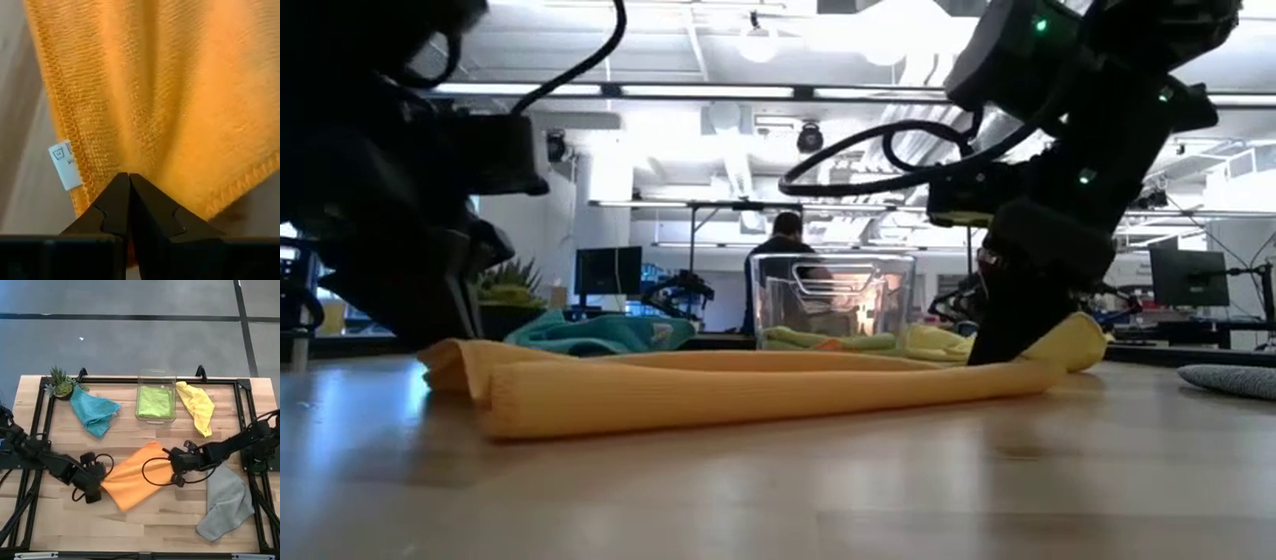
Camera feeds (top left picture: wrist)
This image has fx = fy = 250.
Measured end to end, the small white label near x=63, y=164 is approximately 2.1 centimeters.
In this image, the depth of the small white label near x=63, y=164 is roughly 10.9 centimeters.
